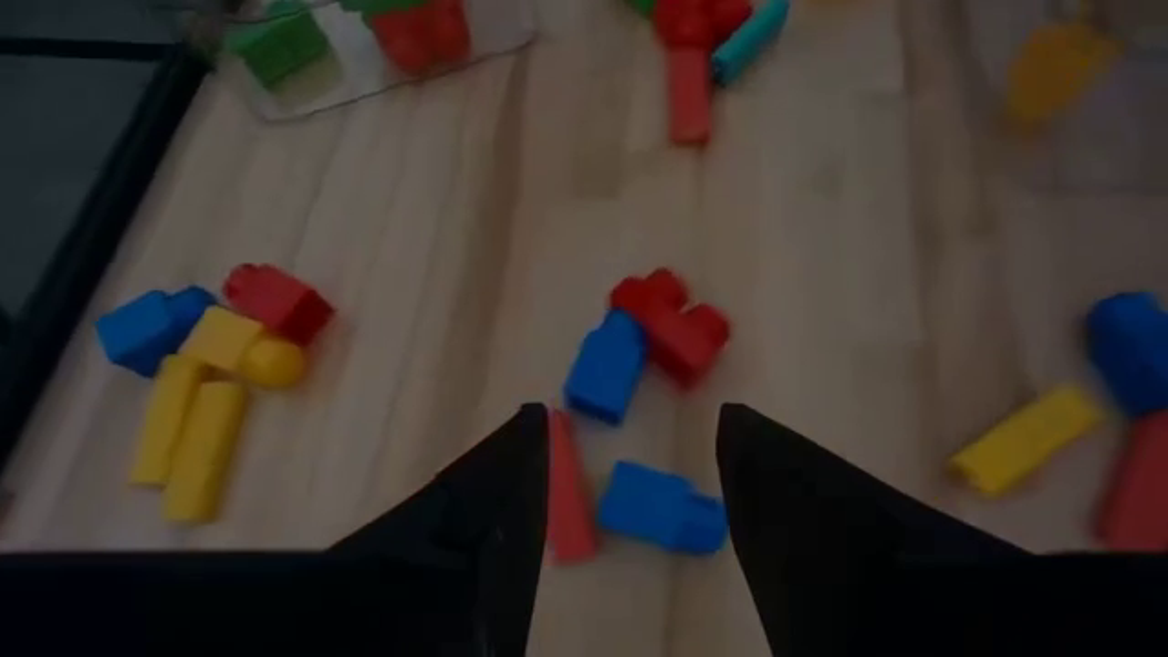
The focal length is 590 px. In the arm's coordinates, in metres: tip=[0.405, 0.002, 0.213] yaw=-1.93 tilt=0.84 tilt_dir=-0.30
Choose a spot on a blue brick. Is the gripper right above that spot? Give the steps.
Blue brick: at (610, 358)
Going straight down, the gripper lands at: (641, 569)
Gap right in the image ≈ -0.011 m
Gap up in the image ≈ 0.098 m
Image right, in the arm's axes = (cos(yaw), sin(yaw)) = (cos(-1.93), sin(-1.93)) = (-0.352, -0.936)
Image up, in the arm's axes = (-sin(yaw), cos(yaw)) = (0.936, -0.352)
Move = gap right × image right + gap up × image up = -0.011 × (-0.352, -0.936) + 0.098 × (0.936, -0.352) = (0.096, -0.024) m
Target = tip + move = (0.405, 0.002) + (0.096, -0.024) = (0.501, -0.022) m
Distance to move = √(0.096² + (-0.024)²) = 0.099 m
Lined up (within 0.02 m)? 0.099 ≥ 0.02, so no
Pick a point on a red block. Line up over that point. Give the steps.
Red block: at (265, 292)
Going straight down, the gripper lands at: (641, 569)
Gap right in the image ≈ -0.210 m
Gap up in the image ≈ 0.147 m
Image right, in the arm's axes = (cos(yaw), sin(yaw)) = (cos(-1.93), sin(-1.93)) = (-0.352, -0.936)
Image up, in the arm's axes = (-sin(yaw), cos(yaw)) = (0.936, -0.352)
Move = gap right × image right + gap up × image up = -0.210 × (-0.352, -0.936) + 0.147 × (0.936, -0.352) = (0.212, 0.145) m
Target = tip + move = (0.405, 0.002) + (0.212, 0.145) = (0.617, 0.147) m
Distance to move = √(0.212² + 0.145²) = 0.257 m
Already lined up (within 0.02 m)? 0.257 ≥ 0.02, so no
